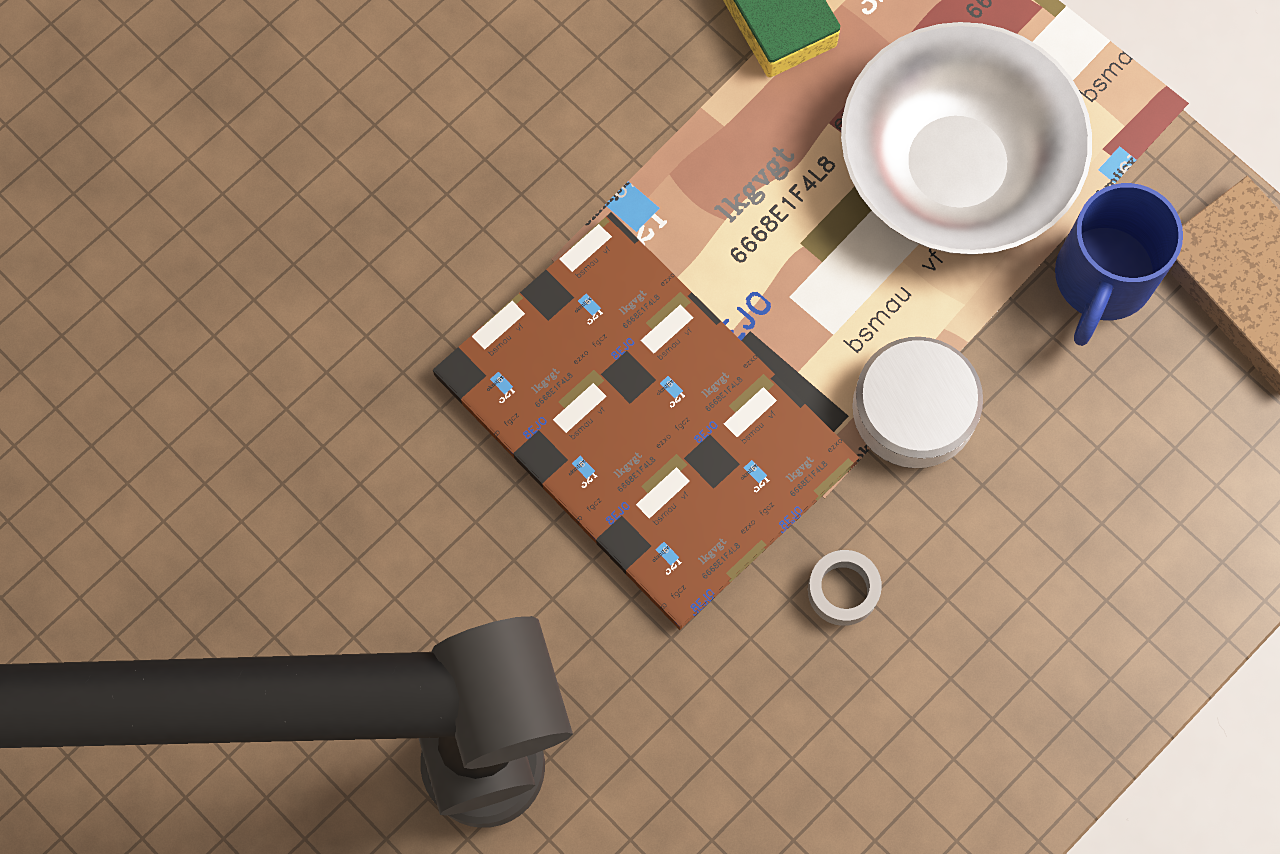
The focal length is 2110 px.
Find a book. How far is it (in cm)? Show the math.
Pixel: (646, 419)
Opposite edges: (523, 289), (770, 544)
Size in the image = √((770 − 523)² + (544 − 289)²) = 355 px
True size ≈ 24.5 cm
Distance = focal length × true size ÷ size in the image = 2110 × 24.5 ÷ 355 = 145.6 cm
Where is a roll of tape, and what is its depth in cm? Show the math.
Pixel: (851, 563)
Opposite edges: (827, 621), (861, 554)
Size in the image = √((861 − 827)² + (621 − 554)²) = 75 px
True size ≈ 5.0 cm
Distance = focal length × true size ÷ size in the image = 2110 × 5.0 ÷ 75 = 140.7 cm
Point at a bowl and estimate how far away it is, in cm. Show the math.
Pixel: (966, 138)
Opposite edges: (841, 138), (1091, 138)
Size in the image = 1091 − 841 = 250 px
True size ≈ 17.2 cm
Distance = focal length × true size ÷ size in the image = 2110 × 17.2 ÷ 250 = 145.2 cm
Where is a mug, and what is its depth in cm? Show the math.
Pixel: (1120, 246)
Opposite edges: (1077, 310), (1156, 192)
Size in the image = √((1156 − 1077)² + (310 − 192)²) = 142 px
True size ≈ 9.7 cm
Distance = focal length × true size ÷ size in the image = 2110 × 9.7 ÷ 142 = 144.1 cm
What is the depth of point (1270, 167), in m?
2.38
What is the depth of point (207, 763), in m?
1.38
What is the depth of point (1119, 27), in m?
2.43
